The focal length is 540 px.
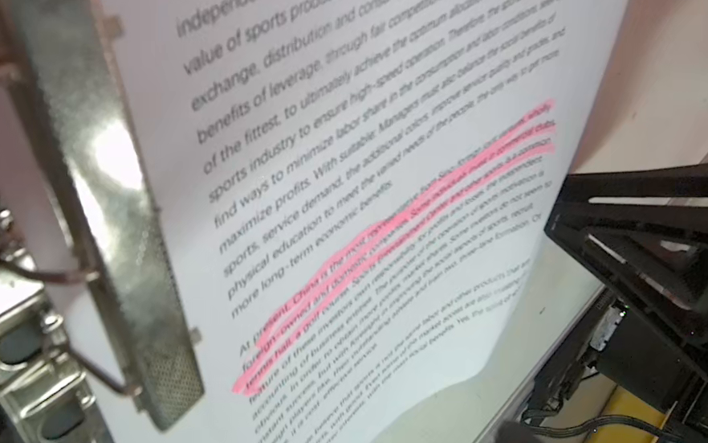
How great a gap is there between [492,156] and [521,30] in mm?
42

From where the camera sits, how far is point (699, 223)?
0.243 meters

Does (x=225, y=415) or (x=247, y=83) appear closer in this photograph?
(x=247, y=83)

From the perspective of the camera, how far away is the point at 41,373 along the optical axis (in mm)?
93

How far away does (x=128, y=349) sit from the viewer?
0.076 meters

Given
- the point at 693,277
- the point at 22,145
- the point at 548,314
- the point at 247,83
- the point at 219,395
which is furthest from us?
the point at 548,314

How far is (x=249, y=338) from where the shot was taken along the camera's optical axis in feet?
0.463

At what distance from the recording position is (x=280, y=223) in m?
0.129

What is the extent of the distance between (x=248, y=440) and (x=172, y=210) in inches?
3.45

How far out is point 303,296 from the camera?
152mm

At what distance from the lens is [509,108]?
19.9 centimetres

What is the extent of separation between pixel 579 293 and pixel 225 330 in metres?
0.367

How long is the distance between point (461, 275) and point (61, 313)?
171mm

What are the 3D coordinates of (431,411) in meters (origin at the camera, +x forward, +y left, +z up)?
(0.299, -0.034, -0.087)

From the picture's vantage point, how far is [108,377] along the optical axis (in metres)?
0.106

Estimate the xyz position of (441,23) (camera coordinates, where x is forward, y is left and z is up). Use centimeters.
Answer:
(14.4, -2.2, 4.9)
